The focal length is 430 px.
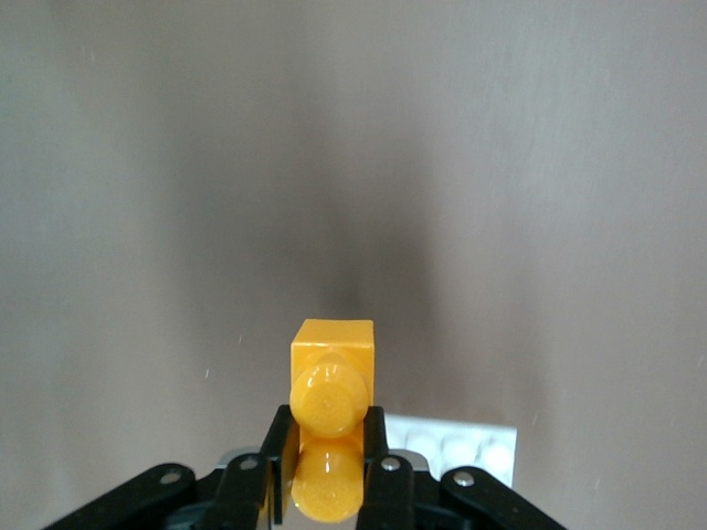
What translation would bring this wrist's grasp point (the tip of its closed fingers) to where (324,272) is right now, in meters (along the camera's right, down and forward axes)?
(-0.018, -0.060, 0.206)

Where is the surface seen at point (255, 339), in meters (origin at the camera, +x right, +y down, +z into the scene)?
(-0.095, 0.066, 0.402)

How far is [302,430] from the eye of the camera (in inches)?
5.89

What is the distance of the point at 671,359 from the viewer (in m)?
0.323

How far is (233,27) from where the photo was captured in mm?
335

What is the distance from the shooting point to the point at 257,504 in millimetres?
98

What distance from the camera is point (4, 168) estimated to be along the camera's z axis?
1.370 feet

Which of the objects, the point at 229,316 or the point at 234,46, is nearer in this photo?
the point at 234,46

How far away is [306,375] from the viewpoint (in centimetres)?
13.9

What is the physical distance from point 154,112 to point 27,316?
275 millimetres

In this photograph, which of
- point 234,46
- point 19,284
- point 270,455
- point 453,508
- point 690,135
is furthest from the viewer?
point 19,284

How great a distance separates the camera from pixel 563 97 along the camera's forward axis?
296 millimetres

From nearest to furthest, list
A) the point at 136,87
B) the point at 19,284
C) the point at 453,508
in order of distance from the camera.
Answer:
the point at 453,508, the point at 136,87, the point at 19,284

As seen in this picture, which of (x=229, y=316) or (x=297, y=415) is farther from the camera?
(x=229, y=316)

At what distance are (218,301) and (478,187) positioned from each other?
9.98 inches

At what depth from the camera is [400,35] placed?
0.309 m

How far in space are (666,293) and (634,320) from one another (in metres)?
0.029

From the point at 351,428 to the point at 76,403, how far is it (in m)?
0.468

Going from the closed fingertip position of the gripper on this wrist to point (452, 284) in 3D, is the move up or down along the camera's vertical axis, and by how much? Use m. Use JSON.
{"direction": "up", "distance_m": 0.050}

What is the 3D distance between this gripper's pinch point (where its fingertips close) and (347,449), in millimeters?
24

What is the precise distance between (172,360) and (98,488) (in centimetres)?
21.7

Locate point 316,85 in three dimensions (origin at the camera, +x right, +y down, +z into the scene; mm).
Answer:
(-31, -143, 332)

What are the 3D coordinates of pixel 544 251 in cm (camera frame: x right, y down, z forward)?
(14.2, -1.4, 32.5)

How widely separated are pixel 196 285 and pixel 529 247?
0.969 feet

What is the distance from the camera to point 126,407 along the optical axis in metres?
0.461

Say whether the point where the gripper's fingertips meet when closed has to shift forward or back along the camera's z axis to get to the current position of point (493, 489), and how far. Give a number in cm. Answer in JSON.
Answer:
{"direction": "back", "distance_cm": 5.9}

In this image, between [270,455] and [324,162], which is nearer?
[270,455]
